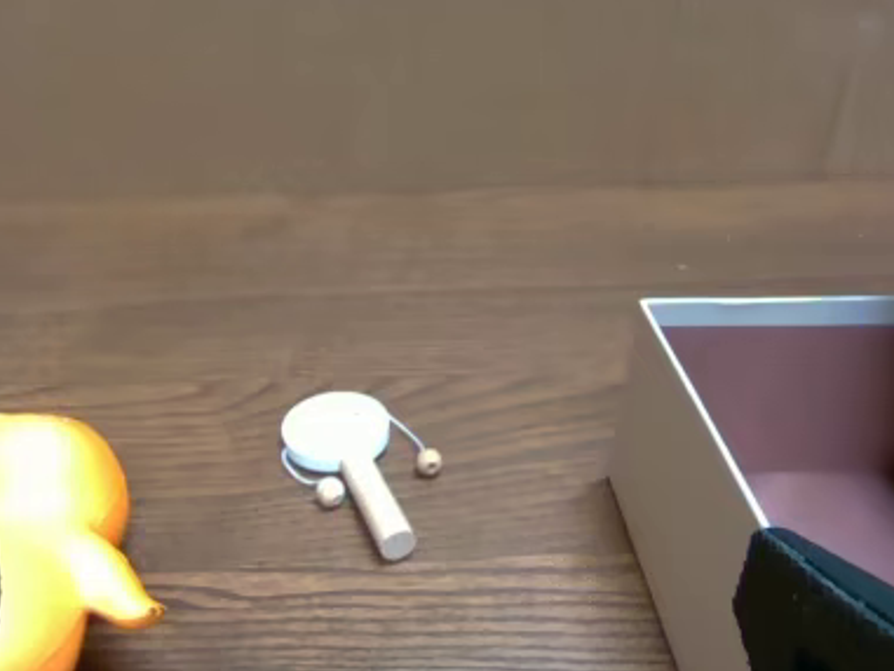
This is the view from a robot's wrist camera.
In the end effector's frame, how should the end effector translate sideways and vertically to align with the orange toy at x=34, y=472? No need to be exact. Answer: Left: 12 centimetres, then down: 10 centimetres
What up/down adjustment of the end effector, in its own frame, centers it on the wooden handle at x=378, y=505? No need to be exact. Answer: Down: 14 centimetres
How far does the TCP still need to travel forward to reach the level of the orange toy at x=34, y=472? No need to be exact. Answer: 14 centimetres
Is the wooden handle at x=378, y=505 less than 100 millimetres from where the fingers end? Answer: No
